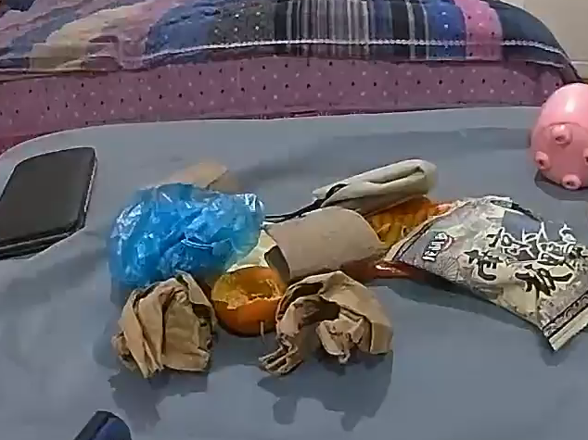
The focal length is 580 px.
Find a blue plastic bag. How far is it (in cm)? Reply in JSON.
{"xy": [177, 231], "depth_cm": 28.0}
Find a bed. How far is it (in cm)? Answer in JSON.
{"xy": [213, 56], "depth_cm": 122.5}
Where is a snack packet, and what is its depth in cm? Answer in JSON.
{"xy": [505, 264], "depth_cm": 29.5}
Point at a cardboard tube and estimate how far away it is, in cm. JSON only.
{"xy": [322, 243], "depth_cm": 29.8}
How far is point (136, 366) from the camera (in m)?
0.255
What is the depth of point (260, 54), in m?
1.231
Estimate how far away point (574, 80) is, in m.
1.256
